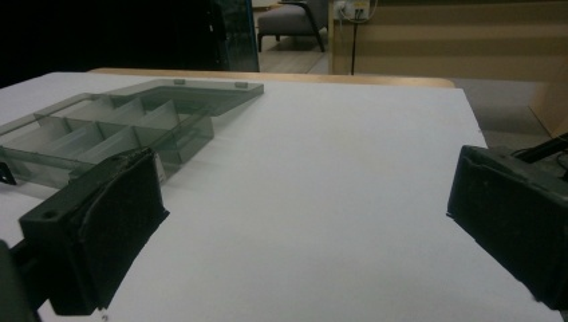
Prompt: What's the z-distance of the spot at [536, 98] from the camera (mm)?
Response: 1571 mm

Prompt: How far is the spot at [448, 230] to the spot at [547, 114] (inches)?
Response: 69.3 in

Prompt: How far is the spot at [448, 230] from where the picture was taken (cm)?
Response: 19.6 cm

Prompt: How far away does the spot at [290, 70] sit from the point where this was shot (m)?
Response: 2.873 m

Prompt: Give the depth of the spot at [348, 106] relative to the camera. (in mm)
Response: 369 mm

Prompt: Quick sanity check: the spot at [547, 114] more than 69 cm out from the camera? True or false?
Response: True

